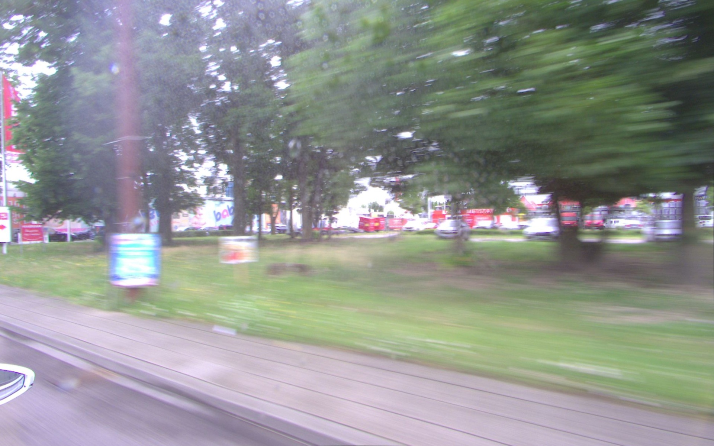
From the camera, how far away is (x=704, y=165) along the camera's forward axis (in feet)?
21.1

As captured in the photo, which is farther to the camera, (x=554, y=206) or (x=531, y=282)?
(x=554, y=206)

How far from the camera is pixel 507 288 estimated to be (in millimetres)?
7748

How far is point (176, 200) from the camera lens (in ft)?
87.7

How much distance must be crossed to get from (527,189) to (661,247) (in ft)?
28.4

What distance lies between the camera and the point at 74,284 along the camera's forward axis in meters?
7.99

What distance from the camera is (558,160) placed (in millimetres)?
5959

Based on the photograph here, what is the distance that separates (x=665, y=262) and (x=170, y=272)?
1532cm

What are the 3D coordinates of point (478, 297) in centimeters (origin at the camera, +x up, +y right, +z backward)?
(-124, 230, -693)

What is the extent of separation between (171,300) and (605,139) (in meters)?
7.25

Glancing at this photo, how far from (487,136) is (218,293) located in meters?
5.39

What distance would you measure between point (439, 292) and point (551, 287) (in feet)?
9.04

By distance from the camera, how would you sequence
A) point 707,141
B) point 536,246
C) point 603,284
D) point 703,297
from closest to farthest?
point 707,141, point 703,297, point 603,284, point 536,246

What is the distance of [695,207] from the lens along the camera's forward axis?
6905 millimetres

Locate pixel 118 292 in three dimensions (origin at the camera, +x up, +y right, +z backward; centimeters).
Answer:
(-115, -456, -696)

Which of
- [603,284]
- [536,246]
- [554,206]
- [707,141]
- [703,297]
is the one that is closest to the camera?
[707,141]

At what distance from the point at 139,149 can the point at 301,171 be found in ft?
59.8

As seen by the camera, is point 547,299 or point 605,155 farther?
point 547,299

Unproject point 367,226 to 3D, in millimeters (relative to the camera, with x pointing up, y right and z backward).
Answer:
(523, 1499, -55746)

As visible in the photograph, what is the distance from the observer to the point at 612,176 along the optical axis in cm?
609

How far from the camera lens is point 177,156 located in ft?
103

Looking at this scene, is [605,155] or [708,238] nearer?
[605,155]

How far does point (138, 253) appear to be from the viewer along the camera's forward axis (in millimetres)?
6266
